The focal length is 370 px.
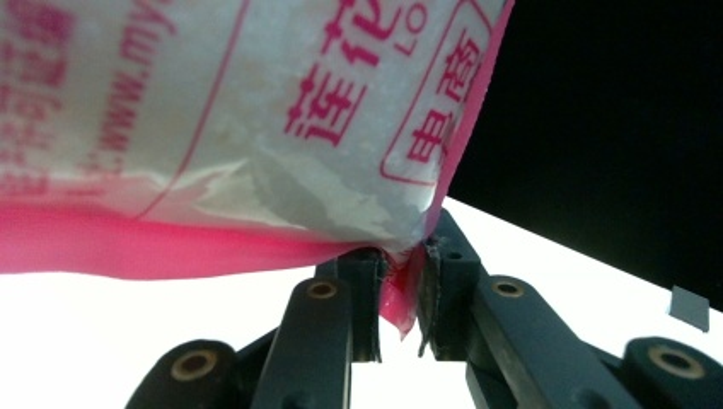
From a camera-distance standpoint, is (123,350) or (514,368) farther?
(123,350)

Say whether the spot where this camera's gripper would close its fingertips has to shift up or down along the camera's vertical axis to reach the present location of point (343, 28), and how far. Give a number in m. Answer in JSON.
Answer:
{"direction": "up", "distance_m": 0.032}

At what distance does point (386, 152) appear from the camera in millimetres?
66

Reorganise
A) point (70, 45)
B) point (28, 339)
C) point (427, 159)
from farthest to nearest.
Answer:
1. point (28, 339)
2. point (427, 159)
3. point (70, 45)

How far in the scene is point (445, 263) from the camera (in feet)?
0.242

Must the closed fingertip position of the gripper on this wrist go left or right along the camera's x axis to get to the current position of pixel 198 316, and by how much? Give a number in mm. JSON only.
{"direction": "left", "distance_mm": 92}

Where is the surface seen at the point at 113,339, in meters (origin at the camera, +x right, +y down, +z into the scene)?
(-0.113, 0.061, 0.167)

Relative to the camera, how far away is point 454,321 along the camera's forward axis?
0.257ft

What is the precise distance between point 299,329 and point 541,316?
4.1cm

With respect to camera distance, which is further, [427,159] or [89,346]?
[89,346]

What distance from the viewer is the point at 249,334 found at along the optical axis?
181 mm

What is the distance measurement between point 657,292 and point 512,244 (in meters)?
0.100

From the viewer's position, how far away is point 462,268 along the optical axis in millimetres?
74

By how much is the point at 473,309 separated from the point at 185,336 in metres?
0.151

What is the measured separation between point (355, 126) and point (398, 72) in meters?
0.011

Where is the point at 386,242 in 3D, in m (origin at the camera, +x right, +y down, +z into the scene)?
(0.005, 0.008, 0.080)

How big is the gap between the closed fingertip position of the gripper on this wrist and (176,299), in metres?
0.141

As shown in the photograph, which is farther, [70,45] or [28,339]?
[28,339]

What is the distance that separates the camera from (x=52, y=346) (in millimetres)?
160

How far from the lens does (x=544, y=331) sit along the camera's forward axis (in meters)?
0.059

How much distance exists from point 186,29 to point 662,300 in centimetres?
31.9

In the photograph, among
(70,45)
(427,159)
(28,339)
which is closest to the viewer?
(70,45)

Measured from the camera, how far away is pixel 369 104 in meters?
0.059

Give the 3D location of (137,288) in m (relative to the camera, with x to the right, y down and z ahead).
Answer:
(-0.120, 0.045, 0.197)

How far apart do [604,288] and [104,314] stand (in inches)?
11.92

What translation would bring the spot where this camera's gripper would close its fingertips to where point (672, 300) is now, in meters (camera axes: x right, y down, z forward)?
(0.204, 0.059, 0.139)

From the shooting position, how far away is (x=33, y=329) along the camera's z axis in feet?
0.543
